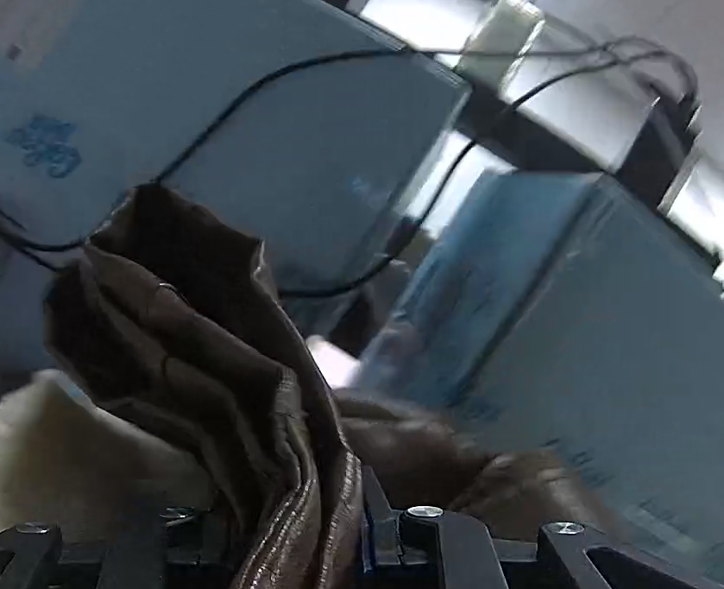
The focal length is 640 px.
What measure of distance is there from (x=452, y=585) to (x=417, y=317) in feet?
1.02

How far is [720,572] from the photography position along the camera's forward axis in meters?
0.37

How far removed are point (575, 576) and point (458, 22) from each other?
13.647 feet

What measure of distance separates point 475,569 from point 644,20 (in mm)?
3445

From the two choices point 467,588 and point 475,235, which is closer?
point 467,588

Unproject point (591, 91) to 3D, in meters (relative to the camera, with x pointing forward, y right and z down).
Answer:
(3.799, 1.479, -1.295)

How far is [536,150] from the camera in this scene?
0.37m

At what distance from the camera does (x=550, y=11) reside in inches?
135.23

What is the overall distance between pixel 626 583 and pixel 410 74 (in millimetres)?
271

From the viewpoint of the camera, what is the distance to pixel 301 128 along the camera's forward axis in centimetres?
30.9

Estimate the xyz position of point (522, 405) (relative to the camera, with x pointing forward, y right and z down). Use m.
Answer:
(0.318, 0.082, 0.056)

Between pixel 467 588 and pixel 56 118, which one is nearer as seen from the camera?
pixel 467 588

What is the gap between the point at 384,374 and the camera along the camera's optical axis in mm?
380

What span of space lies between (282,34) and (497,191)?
159 millimetres

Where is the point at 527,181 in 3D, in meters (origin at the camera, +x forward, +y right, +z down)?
(0.355, 0.095, -0.064)

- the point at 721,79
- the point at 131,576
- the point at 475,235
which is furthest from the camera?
the point at 721,79

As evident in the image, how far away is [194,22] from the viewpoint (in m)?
0.31

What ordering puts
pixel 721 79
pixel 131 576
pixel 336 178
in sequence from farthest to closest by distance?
pixel 721 79 → pixel 336 178 → pixel 131 576

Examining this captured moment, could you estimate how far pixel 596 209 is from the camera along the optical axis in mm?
307

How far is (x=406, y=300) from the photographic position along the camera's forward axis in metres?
0.41

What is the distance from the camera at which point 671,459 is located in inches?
13.40

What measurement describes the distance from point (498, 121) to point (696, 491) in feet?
0.84

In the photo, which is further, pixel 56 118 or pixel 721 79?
pixel 721 79
